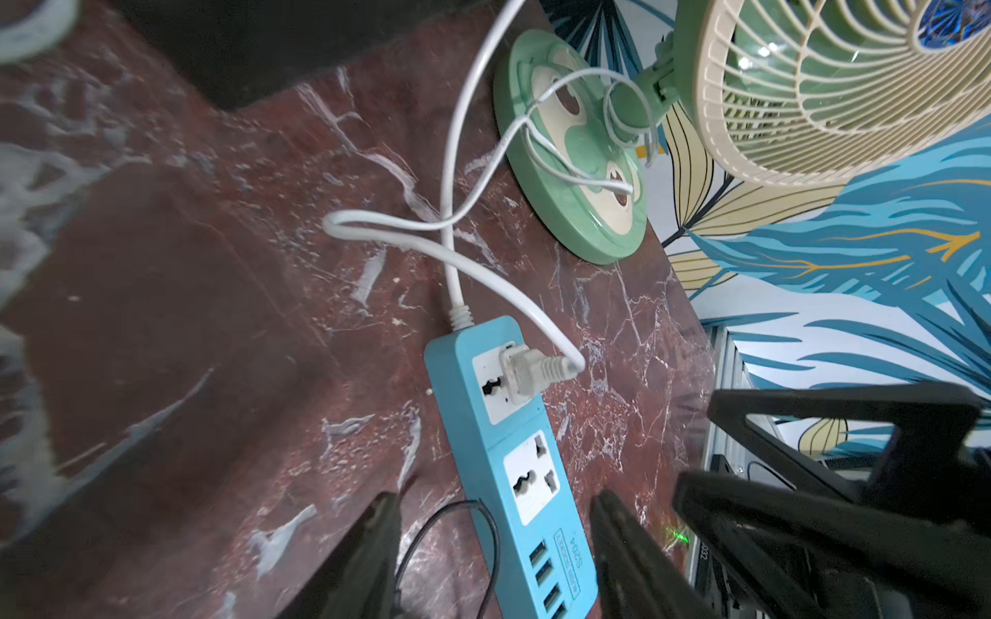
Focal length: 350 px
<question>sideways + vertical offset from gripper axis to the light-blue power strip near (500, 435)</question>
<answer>right: 0.1 in, down: 1.8 in</answer>
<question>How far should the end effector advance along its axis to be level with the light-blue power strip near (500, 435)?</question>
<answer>2.7 in</answer>
